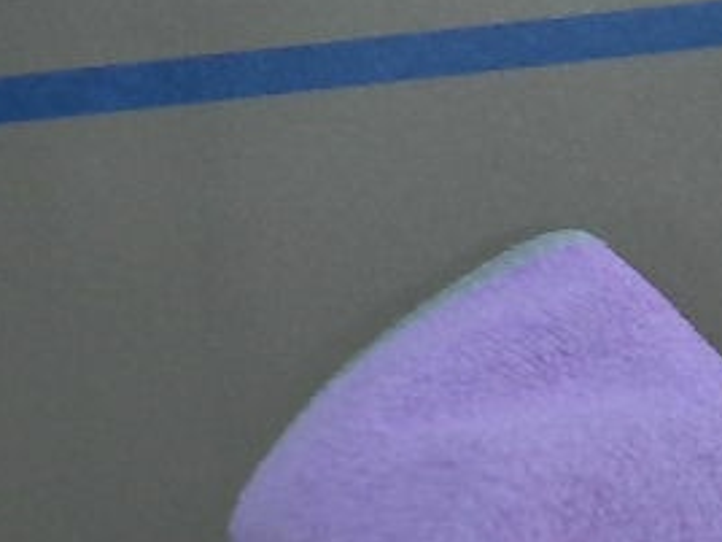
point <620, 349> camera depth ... 21.8 centimetres
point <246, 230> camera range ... 25.2 centimetres
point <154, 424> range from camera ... 24.5 centimetres
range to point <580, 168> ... 25.0 centimetres
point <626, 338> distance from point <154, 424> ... 9.2 centimetres
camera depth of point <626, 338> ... 21.9 centimetres
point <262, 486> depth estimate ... 21.0 centimetres
